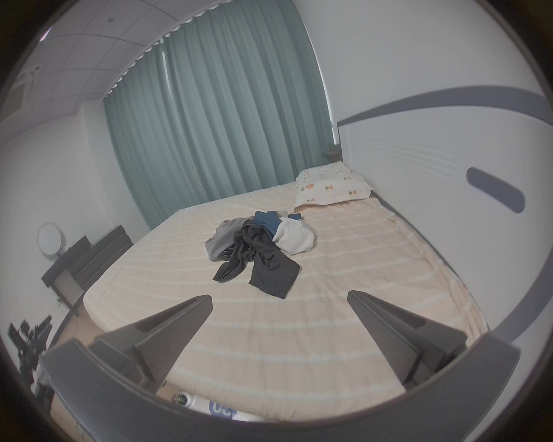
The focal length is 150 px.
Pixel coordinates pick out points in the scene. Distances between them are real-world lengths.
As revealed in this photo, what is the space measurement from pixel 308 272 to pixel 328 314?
151mm

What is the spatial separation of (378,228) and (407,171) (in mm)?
238

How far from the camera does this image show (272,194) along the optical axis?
1.204m

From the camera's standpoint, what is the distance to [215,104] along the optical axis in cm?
133.4

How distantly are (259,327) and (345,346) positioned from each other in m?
0.204

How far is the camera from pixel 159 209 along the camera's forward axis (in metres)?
2.156

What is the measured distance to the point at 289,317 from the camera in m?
0.328

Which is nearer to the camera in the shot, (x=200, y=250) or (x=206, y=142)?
(x=200, y=250)

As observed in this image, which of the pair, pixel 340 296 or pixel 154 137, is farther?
pixel 154 137

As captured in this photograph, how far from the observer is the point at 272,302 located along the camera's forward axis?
1.240 feet

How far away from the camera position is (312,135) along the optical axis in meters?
1.467

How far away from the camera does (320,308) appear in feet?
1.071

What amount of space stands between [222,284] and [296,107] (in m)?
1.686

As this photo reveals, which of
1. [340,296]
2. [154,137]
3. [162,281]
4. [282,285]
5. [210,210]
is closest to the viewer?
[340,296]

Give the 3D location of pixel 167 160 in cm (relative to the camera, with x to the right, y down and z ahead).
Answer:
(-150.3, -84.4, 170.8)

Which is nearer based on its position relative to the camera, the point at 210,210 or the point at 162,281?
the point at 162,281

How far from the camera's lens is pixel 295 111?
4.400 ft

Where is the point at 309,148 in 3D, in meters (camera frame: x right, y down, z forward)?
(0.373, -0.816, 1.547)

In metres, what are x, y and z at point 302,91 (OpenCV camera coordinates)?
(0.272, -1.332, 1.224)

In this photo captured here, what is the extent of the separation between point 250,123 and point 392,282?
1751 millimetres

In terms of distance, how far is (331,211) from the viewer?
721 mm

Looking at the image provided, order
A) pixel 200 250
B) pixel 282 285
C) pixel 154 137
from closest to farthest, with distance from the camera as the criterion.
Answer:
pixel 282 285 < pixel 200 250 < pixel 154 137

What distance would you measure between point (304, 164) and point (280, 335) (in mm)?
1656
